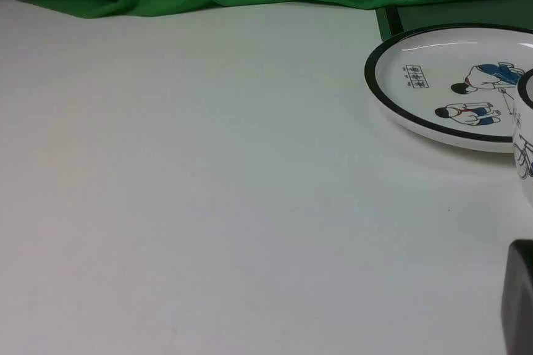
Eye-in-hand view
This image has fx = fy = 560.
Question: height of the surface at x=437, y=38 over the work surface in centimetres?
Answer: 1.6 cm

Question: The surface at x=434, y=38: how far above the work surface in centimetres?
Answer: 1.6 cm

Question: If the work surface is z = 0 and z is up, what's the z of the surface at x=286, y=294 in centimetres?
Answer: 0.0 cm

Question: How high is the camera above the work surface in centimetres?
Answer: 22.9 cm

